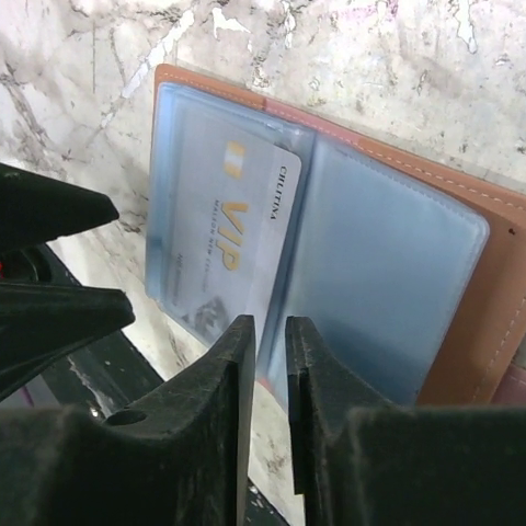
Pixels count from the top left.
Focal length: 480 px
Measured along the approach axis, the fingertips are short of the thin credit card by 40 millimetres.
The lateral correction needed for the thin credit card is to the left.
